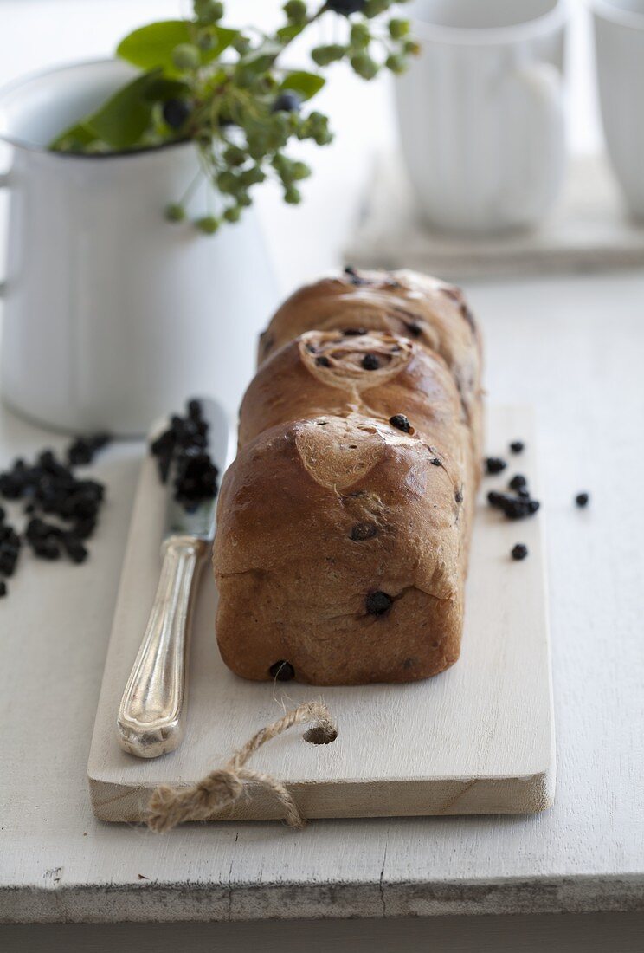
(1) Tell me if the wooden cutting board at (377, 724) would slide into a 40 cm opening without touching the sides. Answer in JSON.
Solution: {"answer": true}
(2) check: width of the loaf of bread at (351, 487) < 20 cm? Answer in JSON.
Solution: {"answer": true}
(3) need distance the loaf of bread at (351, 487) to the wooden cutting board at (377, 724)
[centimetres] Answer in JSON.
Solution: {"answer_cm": 9.5}
